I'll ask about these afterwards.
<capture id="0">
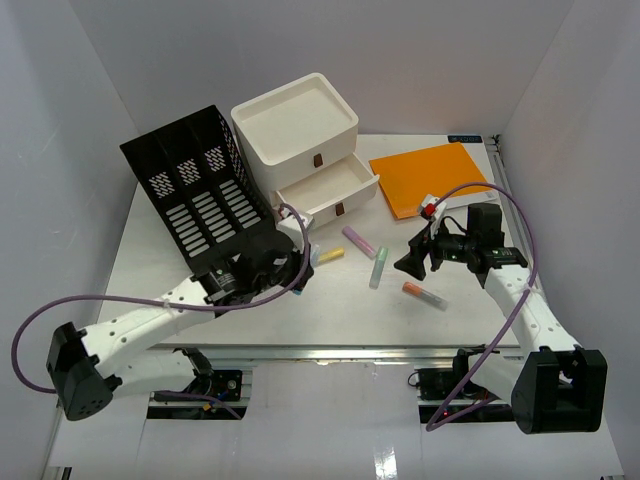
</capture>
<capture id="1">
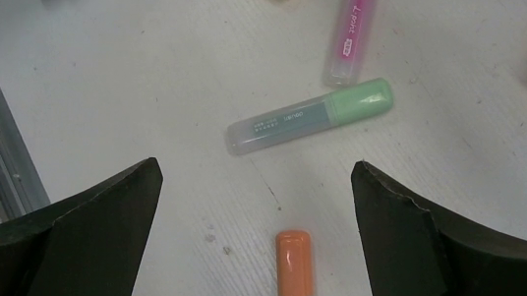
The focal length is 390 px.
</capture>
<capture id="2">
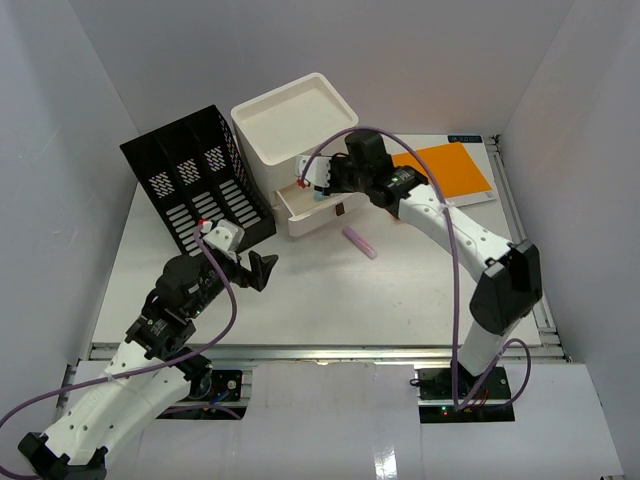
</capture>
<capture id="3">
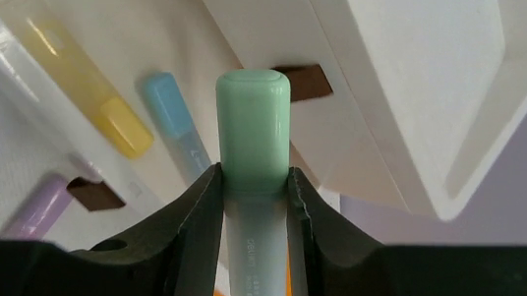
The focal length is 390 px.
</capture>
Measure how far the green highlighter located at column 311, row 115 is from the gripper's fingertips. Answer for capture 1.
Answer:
roughly 127 mm
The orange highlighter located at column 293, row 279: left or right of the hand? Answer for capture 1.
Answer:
Going by the photo, right.
